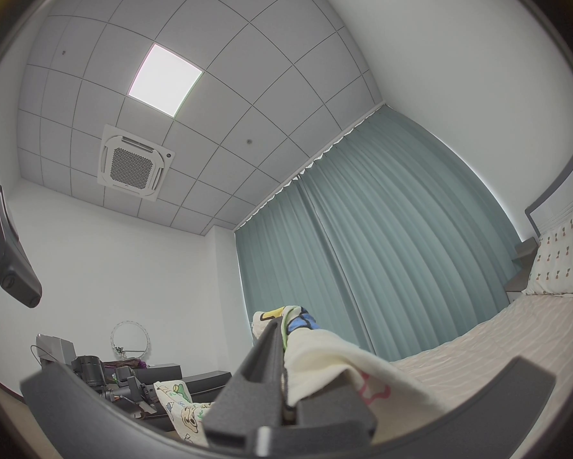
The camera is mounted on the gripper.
(1) How far away from the viewer does the point at (315, 224) sit? Report lengths in meters. Leave out the unit.
Solution: 2.05
(2) Need depth of the point at (205, 178) from the camera. Report lengths in meters. Leave out the unit.
Solution: 2.08
(3) Is the point at (394, 179) less than 4 m out from the lens? Return a boolean.
Solution: True
(4) Would the point at (348, 151) be more than 1 m from the camera in this shot? Return a boolean.
Solution: True
